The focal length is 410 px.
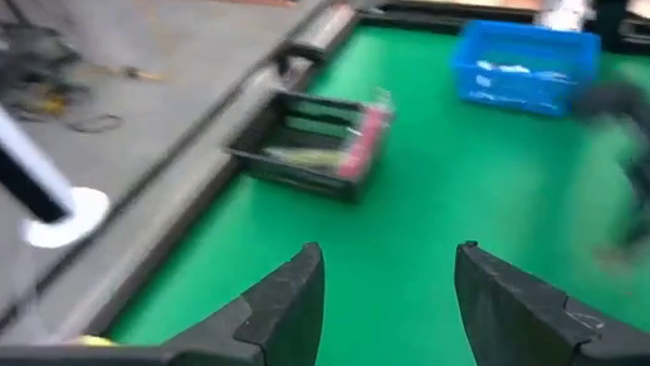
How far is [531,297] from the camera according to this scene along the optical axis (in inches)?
2.78

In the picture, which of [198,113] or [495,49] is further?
[198,113]

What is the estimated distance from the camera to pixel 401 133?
48.2 centimetres

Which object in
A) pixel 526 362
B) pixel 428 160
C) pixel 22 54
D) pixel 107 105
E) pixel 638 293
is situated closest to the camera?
pixel 526 362

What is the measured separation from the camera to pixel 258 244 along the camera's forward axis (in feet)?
1.327

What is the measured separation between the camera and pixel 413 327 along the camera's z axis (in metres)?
0.322

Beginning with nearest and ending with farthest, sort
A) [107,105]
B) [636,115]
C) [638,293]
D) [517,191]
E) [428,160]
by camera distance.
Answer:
[636,115] → [638,293] → [517,191] → [428,160] → [107,105]

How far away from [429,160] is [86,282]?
4.647 ft

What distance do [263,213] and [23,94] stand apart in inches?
107.16

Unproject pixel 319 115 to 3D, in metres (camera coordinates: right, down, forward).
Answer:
(-0.005, -0.078, 0.475)

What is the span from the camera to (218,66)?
2415 millimetres

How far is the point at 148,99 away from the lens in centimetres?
227.7

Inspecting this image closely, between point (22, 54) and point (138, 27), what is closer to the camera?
point (22, 54)

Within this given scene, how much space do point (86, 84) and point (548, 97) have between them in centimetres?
268.2

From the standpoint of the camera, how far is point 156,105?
2.224 meters

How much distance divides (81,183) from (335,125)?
179.3 centimetres

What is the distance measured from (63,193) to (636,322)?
1765 mm

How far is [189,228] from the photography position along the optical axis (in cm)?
42.7

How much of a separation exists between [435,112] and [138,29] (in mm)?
2970

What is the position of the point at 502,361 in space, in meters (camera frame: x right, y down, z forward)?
(0.035, 0.035, 0.077)

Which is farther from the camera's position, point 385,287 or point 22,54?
point 22,54

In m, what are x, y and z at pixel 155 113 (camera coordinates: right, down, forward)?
(-0.871, -0.356, 2.168)

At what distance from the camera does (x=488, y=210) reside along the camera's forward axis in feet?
1.269
